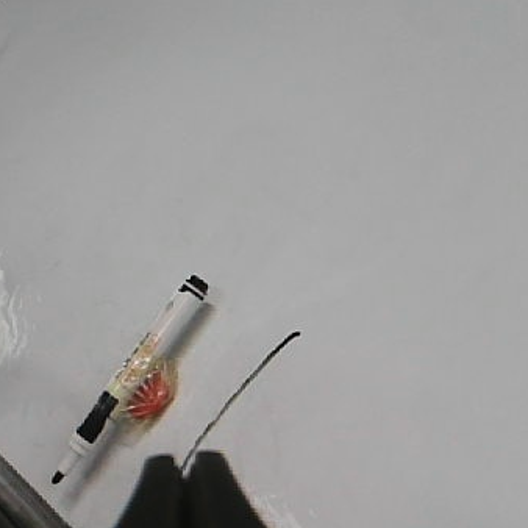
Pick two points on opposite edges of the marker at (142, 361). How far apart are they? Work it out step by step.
Physical size ≈ 14.7 cm
Opposite edges: (52, 483), (202, 281)
Size in pixels = √((202 - 52)² + (483 - 281)²) = 252 px
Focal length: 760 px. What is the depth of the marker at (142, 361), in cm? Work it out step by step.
Depth = focal length × physical size / size in pixels = 760 × 14.7 / 252 = 44.3 cm
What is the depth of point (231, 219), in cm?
46.0
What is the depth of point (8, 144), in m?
0.701
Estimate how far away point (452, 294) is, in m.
0.349
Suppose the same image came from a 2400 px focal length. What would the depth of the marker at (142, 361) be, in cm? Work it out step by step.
Depth = focal length × physical size / size in pixels = 2400 × 14.7 / 252 = 140.0 cm
